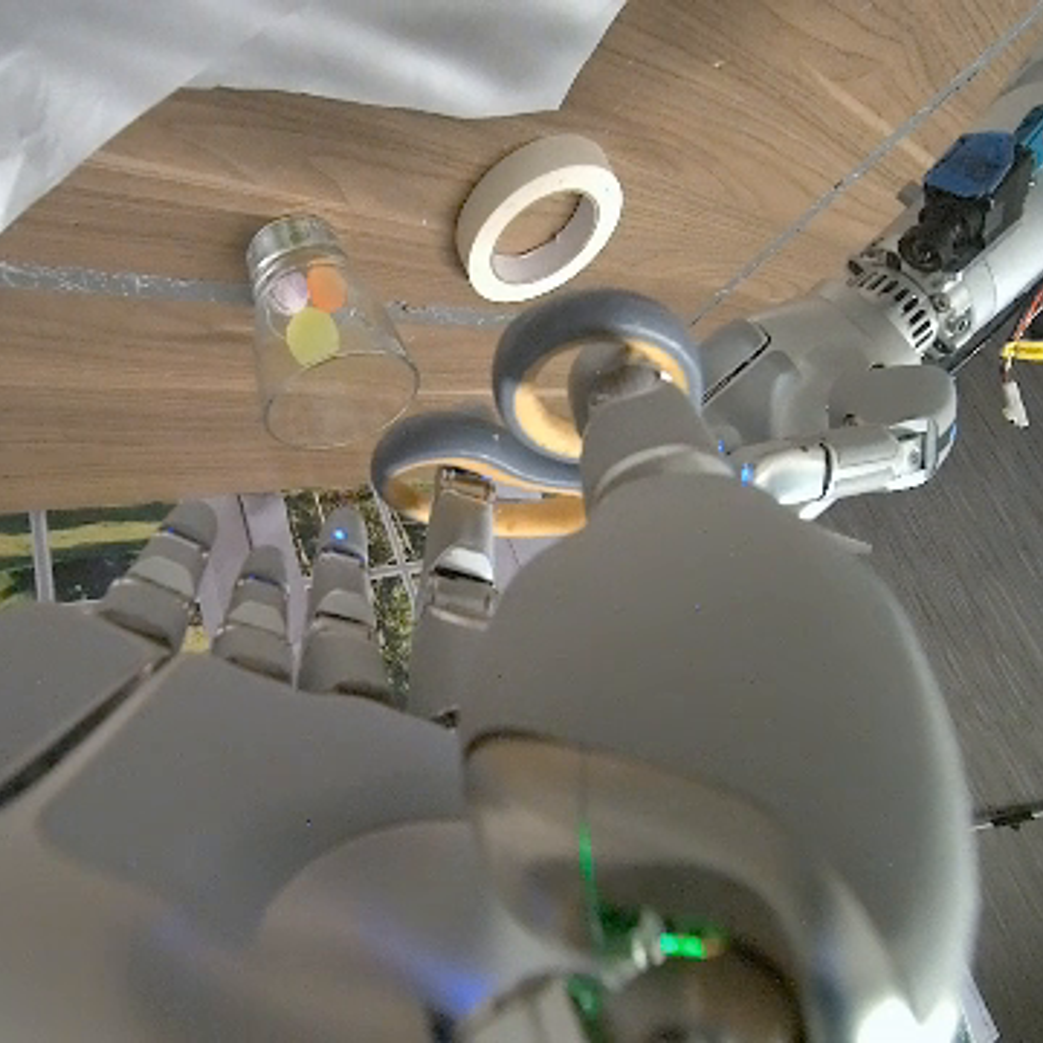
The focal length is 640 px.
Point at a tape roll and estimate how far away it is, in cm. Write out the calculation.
Location: (557, 163)
Endpoints: (462, 256), (615, 179)
Size in pixels = sqrt((615 - 462)^2 + (256 - 179)^2) = 171 px
Real size ≈ 11.0 cm
Depth = focal length * real size / size in pixels = 640 * 11.0 / 171 = 41.2 cm
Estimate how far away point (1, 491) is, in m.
0.51
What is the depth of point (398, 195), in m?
0.40
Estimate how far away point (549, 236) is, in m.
0.48
